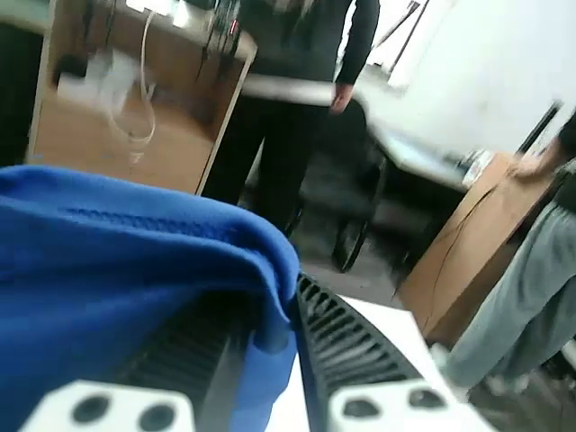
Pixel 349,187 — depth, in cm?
218.2 centimetres
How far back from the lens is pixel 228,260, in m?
0.120 metres
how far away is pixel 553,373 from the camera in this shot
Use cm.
205.1 centimetres
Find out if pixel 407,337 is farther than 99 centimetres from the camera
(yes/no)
No
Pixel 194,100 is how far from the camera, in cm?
161.9 centimetres
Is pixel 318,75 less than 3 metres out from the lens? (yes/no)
Yes
